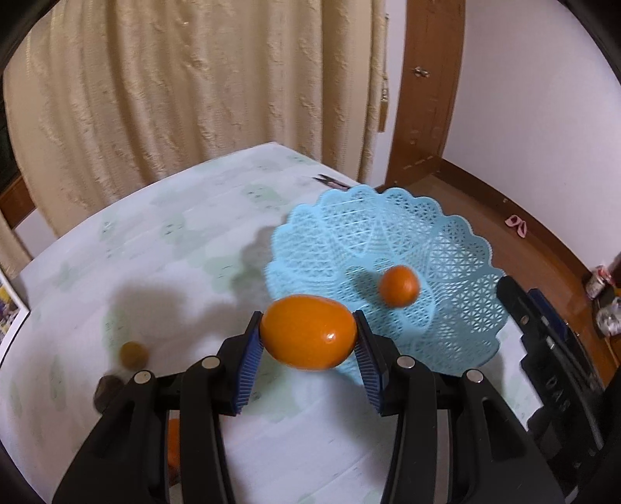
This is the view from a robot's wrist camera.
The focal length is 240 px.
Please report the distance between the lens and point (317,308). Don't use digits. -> ten centimetres
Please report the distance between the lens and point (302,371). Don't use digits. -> seventeen centimetres
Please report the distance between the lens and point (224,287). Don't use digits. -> twenty-three centimetres
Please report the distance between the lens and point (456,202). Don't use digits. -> one hundred seventy-five centimetres
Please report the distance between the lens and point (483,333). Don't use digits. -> fifteen centimetres
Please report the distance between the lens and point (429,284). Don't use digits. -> twenty-three centimetres
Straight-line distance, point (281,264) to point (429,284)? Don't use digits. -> sixteen centimetres
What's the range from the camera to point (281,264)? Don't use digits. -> nineteen centimetres
